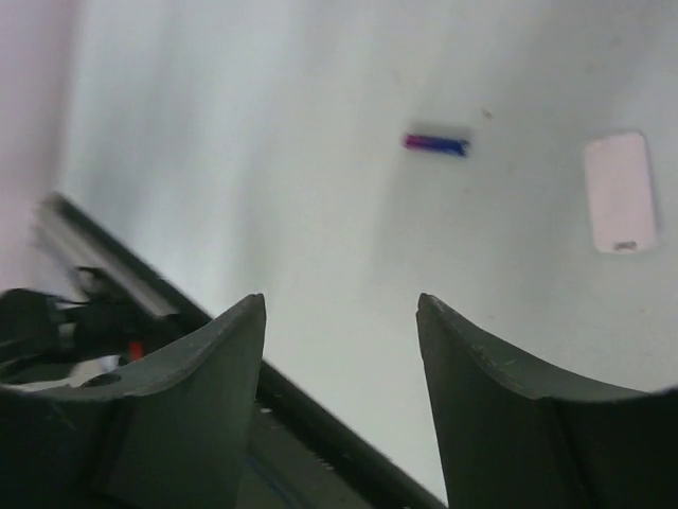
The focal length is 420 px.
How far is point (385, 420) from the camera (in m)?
0.308
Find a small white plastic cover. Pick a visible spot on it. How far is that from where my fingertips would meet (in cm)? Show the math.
Where the fingertips would meet: pixel (340, 304), depth ~ 14.9 cm
Small white plastic cover: pixel (618, 161), depth ~ 21.5 cm
Ahead = object depth - fingertip depth = 21.5 - 14.9 = 6.6 cm
Right of the fingertips ~ 14.5 cm
Down from the fingertips ~ -6.7 cm
Total distance = sqrt(ahead**2 + right**2 + down**2) = sqrt(6.6**2 + 14.5**2 + (-6.7)**2) = 17.3 cm
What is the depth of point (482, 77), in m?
0.253
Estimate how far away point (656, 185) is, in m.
0.206
